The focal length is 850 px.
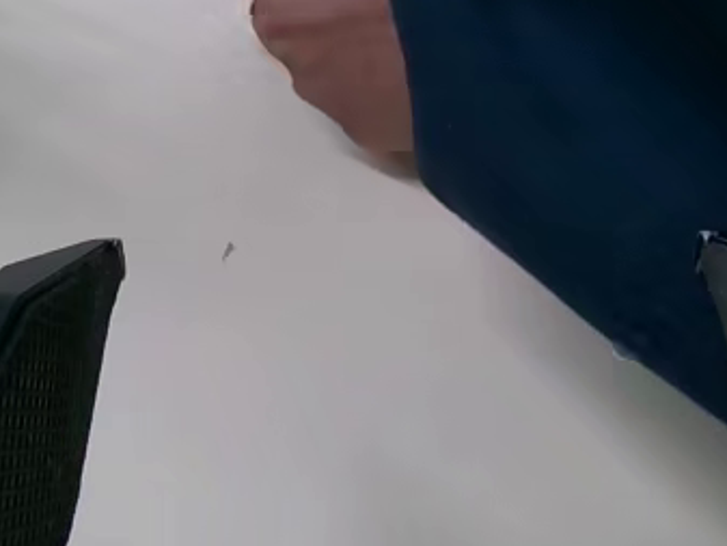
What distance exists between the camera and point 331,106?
0.260 meters

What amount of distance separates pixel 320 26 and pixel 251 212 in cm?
6.6

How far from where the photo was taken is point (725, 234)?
0.333 feet

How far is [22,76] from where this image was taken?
34.4 cm

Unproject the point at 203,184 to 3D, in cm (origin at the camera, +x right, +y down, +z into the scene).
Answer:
(-5.4, -3.0, 28.6)

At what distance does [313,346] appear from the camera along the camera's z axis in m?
0.240

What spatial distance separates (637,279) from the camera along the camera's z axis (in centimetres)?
11.4

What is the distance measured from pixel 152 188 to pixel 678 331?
21.3 centimetres

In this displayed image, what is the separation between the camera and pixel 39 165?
0.309 m

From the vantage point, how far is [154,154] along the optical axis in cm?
29.9

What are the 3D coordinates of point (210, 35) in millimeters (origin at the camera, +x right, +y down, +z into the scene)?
(-61, -95, 332)

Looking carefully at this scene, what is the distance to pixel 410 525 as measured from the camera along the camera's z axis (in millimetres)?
202

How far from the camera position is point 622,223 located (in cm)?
11.3

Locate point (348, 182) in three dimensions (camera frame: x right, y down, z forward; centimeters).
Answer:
(-0.5, -2.9, 27.2)
